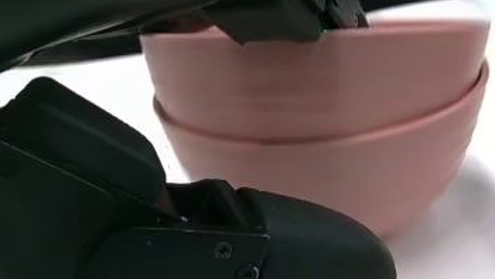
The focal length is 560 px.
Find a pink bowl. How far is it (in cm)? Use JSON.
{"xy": [354, 81], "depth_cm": 14.3}
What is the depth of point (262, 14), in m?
0.122
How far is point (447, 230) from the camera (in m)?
0.209
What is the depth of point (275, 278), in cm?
10.1
